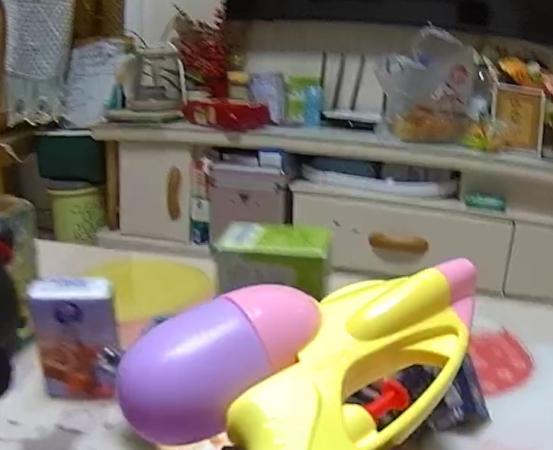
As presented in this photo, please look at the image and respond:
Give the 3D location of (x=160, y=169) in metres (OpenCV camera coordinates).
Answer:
(-0.294, -0.146, 1.418)

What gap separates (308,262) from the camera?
12.58 inches

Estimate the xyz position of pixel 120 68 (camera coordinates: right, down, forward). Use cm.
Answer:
(-44.3, -45.3, 152.9)

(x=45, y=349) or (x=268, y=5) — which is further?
(x=268, y=5)

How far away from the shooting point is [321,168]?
1.33 metres

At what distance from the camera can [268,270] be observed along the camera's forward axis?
32.3 centimetres

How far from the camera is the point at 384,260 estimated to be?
1263 mm

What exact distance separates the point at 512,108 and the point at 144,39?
1.06m

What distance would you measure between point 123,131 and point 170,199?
0.22m

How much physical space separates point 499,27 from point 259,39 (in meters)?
0.64

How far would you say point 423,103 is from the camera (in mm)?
1209

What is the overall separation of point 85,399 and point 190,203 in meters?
1.12

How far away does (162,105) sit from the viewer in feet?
4.78

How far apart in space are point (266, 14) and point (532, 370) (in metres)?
1.32

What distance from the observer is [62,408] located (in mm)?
300

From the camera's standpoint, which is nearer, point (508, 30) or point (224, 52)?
point (508, 30)

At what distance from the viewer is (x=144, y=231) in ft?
4.85

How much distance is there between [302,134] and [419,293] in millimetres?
1157

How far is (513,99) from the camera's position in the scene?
122.8 cm

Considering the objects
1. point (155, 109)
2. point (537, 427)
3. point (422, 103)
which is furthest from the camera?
point (155, 109)

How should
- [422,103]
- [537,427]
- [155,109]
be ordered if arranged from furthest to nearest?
[155,109] → [422,103] → [537,427]

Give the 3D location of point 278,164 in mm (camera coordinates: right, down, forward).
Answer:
(4, -139, 1300)
